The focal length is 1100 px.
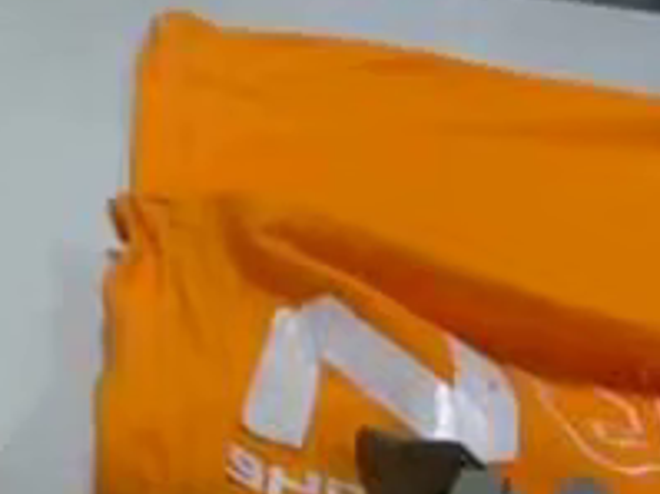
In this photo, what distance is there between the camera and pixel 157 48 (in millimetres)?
441

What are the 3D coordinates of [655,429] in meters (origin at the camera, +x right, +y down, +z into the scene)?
(0.076, 0.043, 0.283)

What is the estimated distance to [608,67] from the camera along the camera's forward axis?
1.824 ft

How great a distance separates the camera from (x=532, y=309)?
305mm

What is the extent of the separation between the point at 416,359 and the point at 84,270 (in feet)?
0.294

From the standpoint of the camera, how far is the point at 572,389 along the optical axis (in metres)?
0.294

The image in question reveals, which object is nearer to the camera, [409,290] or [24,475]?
[24,475]

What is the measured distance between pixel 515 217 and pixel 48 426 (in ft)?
0.643

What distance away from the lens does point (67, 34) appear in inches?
17.87

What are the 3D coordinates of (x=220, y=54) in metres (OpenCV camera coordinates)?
(-0.046, -0.079, 0.447)

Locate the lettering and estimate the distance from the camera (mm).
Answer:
(383, 389), 272 mm

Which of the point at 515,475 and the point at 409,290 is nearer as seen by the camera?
the point at 515,475

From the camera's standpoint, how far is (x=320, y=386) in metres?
0.267

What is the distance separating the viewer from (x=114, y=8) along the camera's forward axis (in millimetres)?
498

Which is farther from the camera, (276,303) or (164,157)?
(164,157)

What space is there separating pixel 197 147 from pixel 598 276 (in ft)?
0.437

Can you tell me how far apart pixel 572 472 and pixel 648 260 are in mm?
129

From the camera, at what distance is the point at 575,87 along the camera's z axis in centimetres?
48.7
